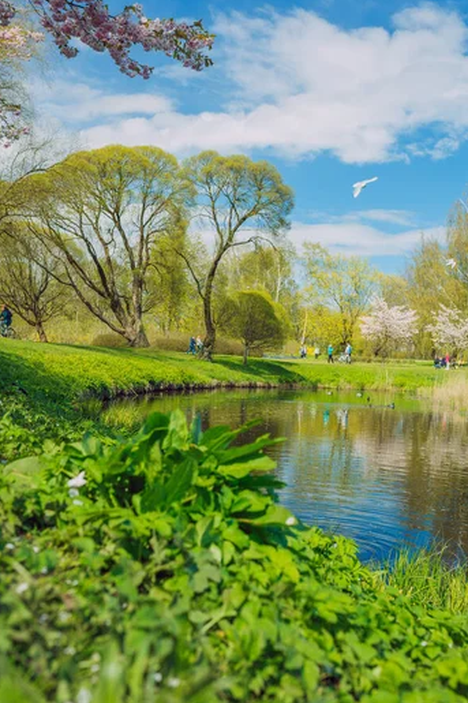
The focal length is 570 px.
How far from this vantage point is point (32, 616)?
177cm

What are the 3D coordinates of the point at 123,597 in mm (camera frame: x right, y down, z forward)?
(-408, 906, 2093)

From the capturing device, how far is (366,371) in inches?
1482

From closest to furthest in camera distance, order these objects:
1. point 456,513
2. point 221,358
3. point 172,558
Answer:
point 172,558
point 456,513
point 221,358

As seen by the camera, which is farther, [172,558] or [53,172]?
[53,172]

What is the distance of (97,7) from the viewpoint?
22.5 ft

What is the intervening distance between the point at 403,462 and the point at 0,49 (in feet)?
48.1

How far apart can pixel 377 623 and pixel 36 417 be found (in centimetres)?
501

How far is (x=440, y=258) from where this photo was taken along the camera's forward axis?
159 ft

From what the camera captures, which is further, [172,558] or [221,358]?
[221,358]

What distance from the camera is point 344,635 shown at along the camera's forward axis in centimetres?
224

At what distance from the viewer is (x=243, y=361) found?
36.7m

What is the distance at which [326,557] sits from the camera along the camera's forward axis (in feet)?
12.9

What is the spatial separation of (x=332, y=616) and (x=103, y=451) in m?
1.72

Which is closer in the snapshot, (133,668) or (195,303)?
(133,668)

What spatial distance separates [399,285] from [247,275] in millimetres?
19335

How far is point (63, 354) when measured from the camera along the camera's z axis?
70.9ft

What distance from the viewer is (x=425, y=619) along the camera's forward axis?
3020mm

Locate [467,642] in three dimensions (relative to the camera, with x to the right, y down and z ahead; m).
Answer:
(1.19, 1.49, 2.95)

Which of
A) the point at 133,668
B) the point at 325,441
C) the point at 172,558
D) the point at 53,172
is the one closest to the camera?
the point at 133,668

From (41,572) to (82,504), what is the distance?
0.56 metres

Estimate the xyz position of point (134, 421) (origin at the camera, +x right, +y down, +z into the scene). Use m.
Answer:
(-2.29, 1.60, 13.06)

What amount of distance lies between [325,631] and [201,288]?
3670 centimetres
